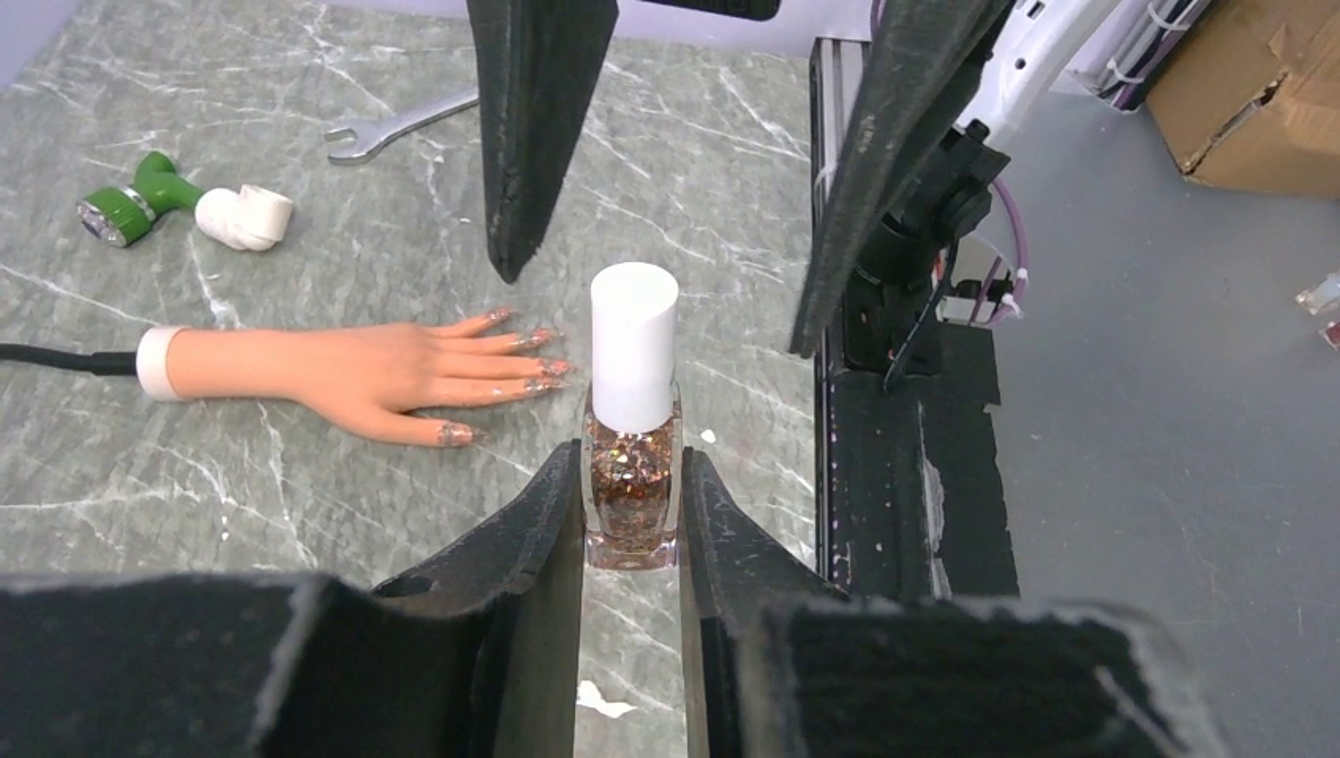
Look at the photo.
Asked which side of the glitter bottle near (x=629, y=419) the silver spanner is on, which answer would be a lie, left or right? right
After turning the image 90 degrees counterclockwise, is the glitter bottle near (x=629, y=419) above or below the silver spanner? above
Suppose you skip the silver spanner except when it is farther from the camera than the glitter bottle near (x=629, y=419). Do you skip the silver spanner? no
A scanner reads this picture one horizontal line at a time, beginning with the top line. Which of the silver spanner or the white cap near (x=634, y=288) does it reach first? the silver spanner
